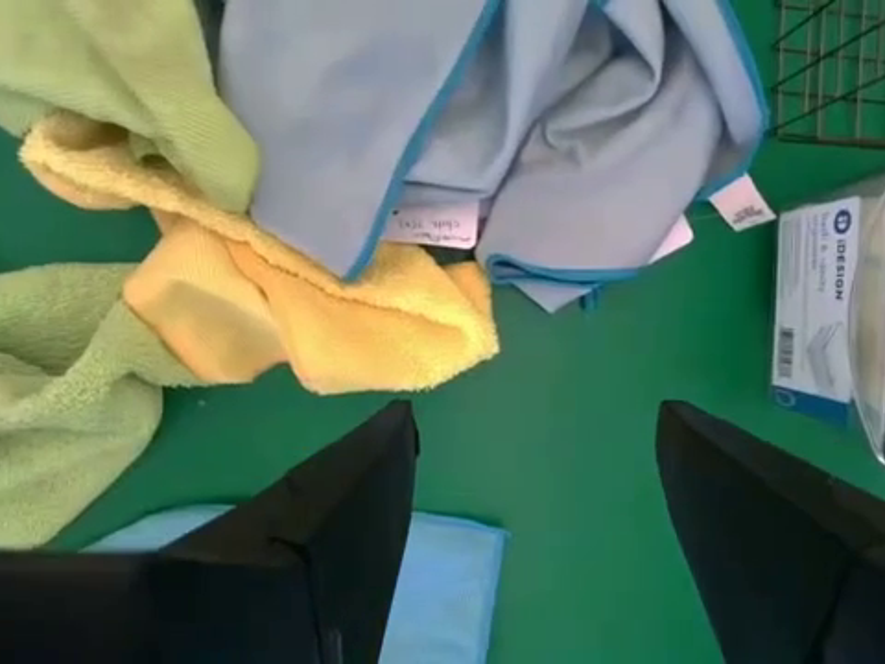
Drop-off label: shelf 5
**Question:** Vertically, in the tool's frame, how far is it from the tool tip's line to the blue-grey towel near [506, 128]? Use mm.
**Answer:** 48 up

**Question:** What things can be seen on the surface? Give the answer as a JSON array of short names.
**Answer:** ["green cloths", "yellow cloth", "blue-grey cloth with blue edging", "light blue cloth", "wire grid object", "white and blue box", "clear rounded object"]

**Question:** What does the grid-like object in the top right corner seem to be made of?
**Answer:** Metal wire

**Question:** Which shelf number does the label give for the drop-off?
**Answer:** Shelf 5

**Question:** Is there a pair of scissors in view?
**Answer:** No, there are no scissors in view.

